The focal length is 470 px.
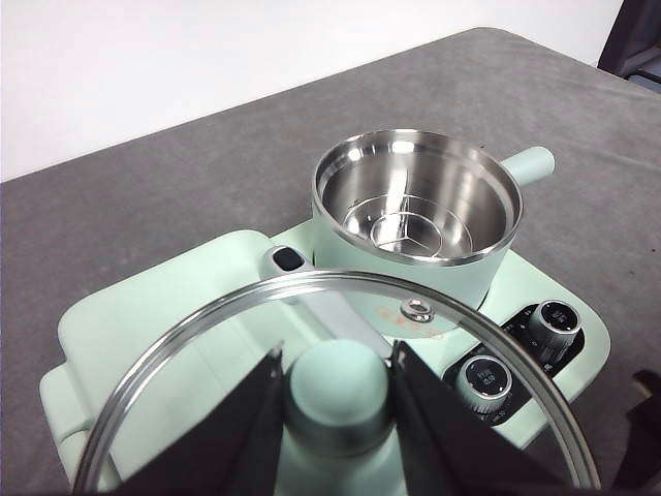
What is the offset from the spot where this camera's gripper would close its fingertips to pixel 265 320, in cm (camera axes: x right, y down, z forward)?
(-5.1, 2.1, 20.5)

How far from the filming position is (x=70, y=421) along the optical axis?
28.4 centimetres

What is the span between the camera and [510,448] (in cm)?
7.5

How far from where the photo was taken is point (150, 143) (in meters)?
0.628

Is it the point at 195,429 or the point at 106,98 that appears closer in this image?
the point at 195,429

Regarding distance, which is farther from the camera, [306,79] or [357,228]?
[306,79]

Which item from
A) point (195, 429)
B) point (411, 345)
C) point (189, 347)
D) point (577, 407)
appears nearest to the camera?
point (195, 429)

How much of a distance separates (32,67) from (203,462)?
1.926 ft

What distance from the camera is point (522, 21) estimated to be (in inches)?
41.68

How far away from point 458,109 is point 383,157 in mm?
373

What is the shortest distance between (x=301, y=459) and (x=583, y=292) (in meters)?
0.437

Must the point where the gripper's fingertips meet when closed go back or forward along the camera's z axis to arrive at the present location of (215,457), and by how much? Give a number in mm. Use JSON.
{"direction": "back", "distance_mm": 49}

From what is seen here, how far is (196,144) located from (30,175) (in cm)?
19.9

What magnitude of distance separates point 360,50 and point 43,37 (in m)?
0.476

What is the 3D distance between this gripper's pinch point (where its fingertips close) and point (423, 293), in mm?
88

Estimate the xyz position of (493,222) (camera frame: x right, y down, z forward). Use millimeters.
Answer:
(124, -21, 376)

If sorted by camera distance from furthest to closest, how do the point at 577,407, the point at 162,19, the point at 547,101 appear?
the point at 547,101 → the point at 162,19 → the point at 577,407

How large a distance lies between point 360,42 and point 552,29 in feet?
2.099

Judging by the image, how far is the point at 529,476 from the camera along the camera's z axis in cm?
6.8

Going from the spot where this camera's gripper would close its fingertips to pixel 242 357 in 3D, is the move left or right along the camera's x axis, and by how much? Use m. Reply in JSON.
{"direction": "left", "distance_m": 0.064}

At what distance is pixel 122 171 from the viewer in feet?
1.915

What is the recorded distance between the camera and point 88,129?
590 millimetres

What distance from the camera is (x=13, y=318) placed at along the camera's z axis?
424 mm

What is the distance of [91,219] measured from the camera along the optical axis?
51.9cm

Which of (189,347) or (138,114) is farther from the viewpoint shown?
(138,114)

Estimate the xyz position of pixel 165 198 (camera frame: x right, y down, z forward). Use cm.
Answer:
(-20.1, -5.8, 54.9)

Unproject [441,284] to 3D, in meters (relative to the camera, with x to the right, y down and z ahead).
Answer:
(0.070, 0.025, 0.318)
